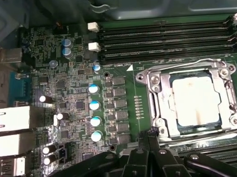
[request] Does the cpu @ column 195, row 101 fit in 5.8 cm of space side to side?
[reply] Yep
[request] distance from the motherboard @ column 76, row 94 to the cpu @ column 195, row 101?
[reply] Looks like 11.1 cm.
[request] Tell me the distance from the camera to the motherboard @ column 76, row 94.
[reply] Around 17.2 cm.
